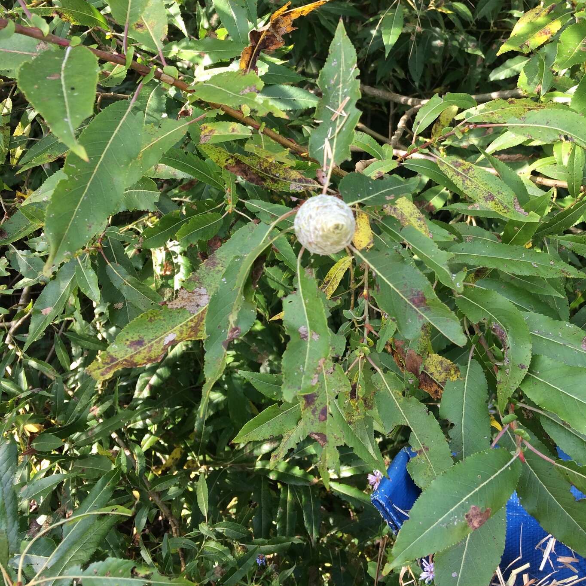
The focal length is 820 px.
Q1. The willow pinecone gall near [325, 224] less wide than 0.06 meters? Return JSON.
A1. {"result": true}

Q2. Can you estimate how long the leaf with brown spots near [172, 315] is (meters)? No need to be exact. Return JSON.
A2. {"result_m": 0.10}

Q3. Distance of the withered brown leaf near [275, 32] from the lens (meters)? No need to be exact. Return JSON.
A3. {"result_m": 0.40}

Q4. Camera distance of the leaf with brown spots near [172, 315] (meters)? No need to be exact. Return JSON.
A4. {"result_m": 0.36}

